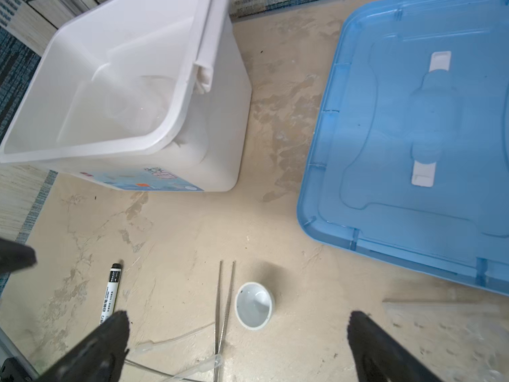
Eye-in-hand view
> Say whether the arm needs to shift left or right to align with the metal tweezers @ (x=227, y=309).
left
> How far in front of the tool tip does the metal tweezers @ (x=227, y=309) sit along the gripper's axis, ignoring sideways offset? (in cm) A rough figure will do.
approx. 14 centimetres
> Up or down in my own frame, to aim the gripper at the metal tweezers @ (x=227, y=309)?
down
